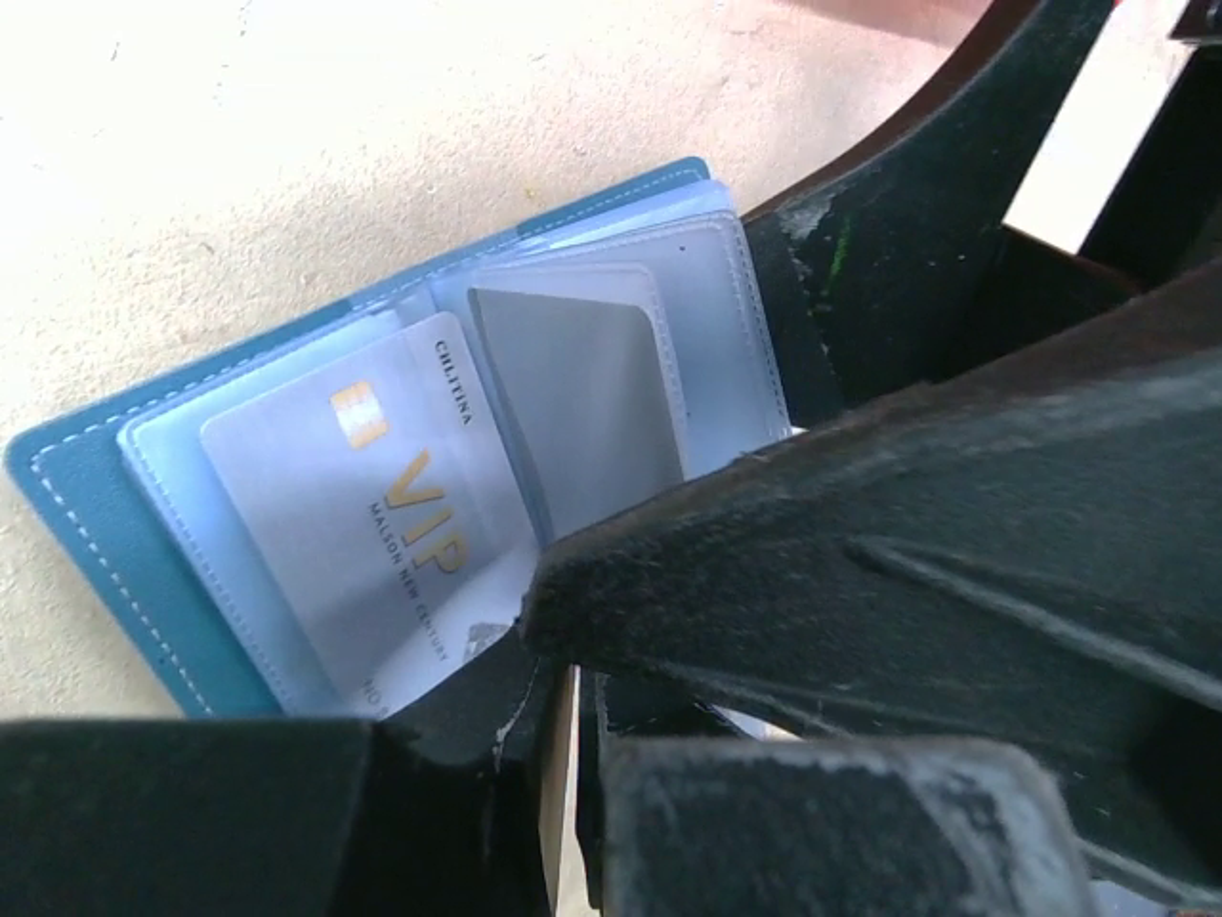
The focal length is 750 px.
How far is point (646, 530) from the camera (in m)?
0.076
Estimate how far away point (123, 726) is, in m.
0.033
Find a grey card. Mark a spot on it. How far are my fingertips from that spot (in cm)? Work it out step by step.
Where the fingertips would meet: at (579, 590), depth ≈ 14.8 cm
Grey card: at (575, 362), depth ≈ 14.7 cm
Ahead = object depth - fingertip depth = 14.7 - 14.8 = -0.1 cm
Right of the fingertips ≈ -0.1 cm
Down from the fingertips ≈ -4.5 cm
Distance = √(ahead² + right² + down²) = √((-0.1)² + (-0.1)² + (-4.5)²) = 4.5 cm
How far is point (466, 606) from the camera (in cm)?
15.8
